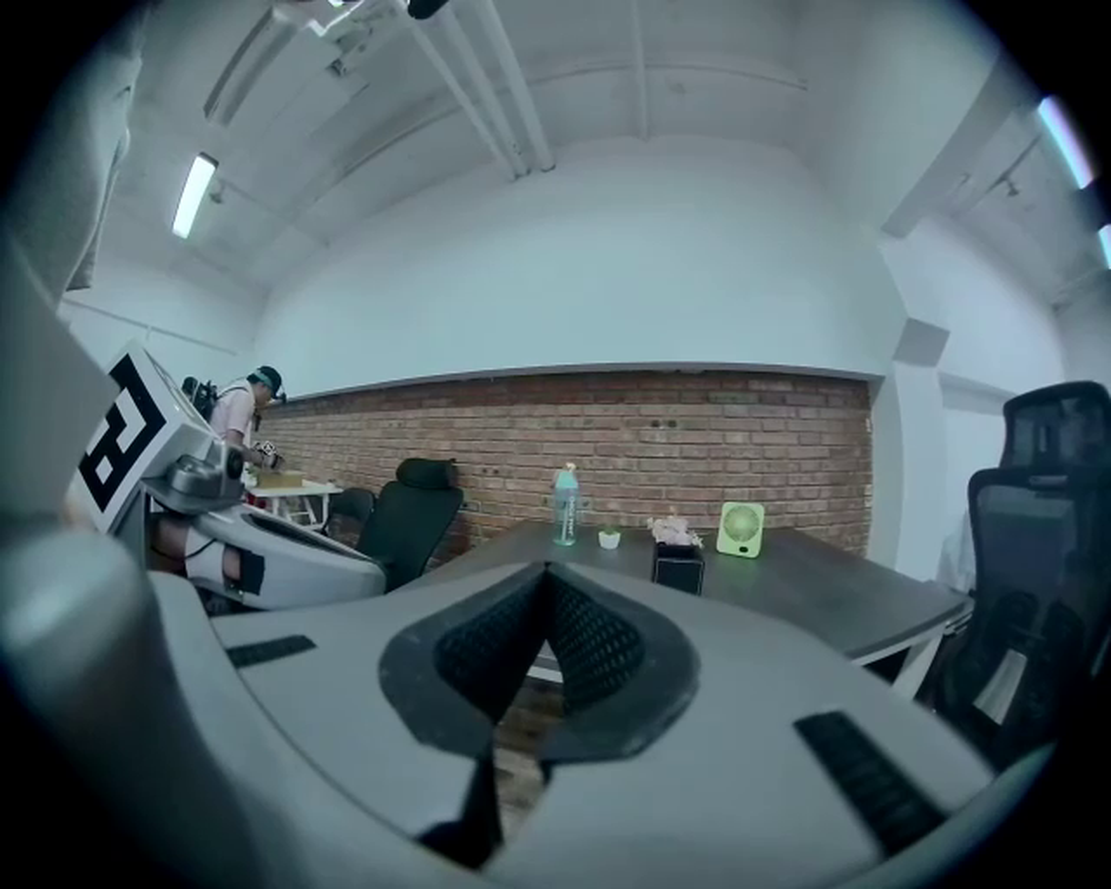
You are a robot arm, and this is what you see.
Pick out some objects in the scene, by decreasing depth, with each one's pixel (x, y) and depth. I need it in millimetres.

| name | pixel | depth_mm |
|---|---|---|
| black office chair | [351, 509] | 1384 |
| black office chair | [412, 514] | 1078 |
| small potted plant | [610, 535] | 814 |
| green square fan | [740, 532] | 695 |
| small potted plant | [677, 563] | 413 |
| black tissue box | [681, 568] | 409 |

